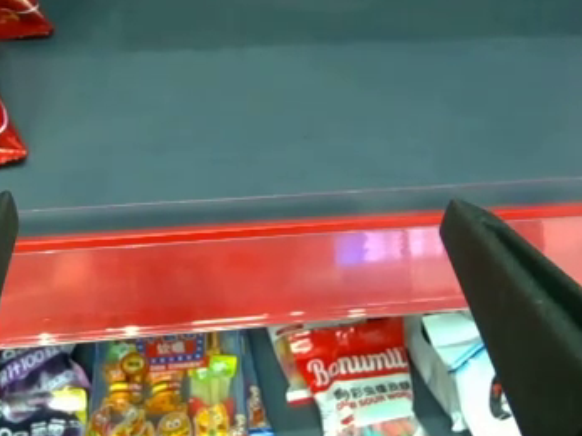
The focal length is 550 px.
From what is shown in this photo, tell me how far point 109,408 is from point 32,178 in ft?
1.206

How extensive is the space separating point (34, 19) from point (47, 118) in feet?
0.287

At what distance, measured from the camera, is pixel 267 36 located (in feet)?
1.016

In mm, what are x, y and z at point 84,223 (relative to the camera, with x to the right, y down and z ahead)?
(-73, 2, 187)

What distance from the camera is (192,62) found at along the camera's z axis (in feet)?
0.916

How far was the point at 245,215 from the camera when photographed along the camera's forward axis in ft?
0.656

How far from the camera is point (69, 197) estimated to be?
19.4 centimetres

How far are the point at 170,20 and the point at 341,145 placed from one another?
0.468ft

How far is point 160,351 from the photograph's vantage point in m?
0.552

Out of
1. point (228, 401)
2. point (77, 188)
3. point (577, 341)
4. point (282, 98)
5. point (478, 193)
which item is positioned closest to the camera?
point (577, 341)

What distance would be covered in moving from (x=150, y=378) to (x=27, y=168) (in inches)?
14.75

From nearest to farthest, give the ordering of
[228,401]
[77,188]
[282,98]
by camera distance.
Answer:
1. [77,188]
2. [282,98]
3. [228,401]

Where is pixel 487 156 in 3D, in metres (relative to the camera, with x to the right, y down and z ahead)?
(0.078, -0.024, 0.242)

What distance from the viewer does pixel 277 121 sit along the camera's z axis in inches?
9.66

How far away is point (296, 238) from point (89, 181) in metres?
0.080

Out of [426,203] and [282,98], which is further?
[282,98]

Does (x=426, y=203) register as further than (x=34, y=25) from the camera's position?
No

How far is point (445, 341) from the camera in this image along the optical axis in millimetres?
583

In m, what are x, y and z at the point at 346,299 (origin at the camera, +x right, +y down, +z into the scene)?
(0.020, 0.031, 0.216)

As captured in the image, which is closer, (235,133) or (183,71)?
(235,133)

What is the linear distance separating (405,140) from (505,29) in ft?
0.469

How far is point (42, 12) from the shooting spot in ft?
1.013

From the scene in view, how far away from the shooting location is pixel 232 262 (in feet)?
0.654
